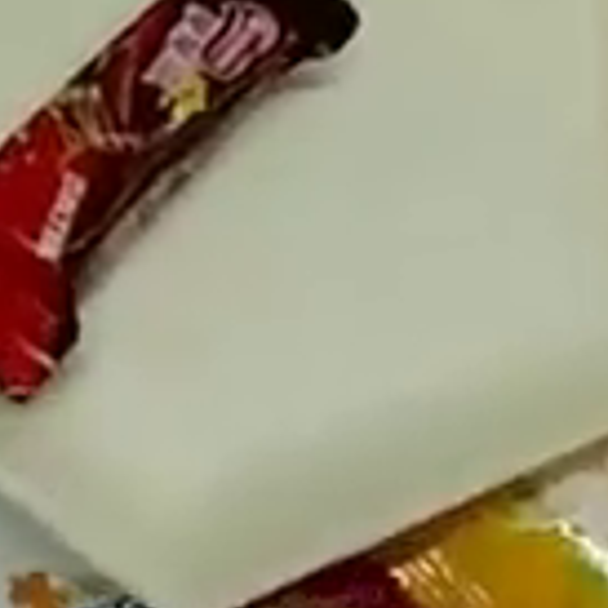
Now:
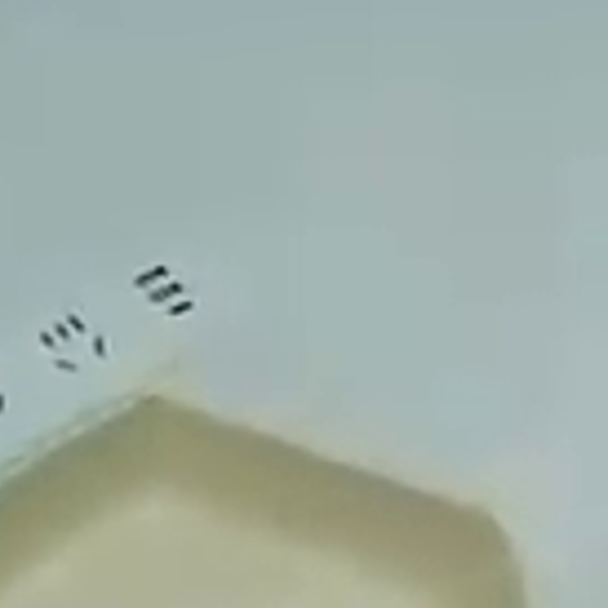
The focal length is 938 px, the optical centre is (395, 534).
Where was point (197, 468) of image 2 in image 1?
out of view
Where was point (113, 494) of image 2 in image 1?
out of view
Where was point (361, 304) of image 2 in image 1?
out of view
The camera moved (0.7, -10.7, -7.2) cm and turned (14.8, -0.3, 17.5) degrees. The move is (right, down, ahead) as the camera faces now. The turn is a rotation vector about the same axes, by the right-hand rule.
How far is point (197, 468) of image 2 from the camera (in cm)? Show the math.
Match in image 1: out of view, so can't triangulate
Estimated depth ≈ 28.6 cm
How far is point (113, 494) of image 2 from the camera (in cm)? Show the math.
Match in image 1: out of view, so can't triangulate
Estimated depth ≈ 28.0 cm
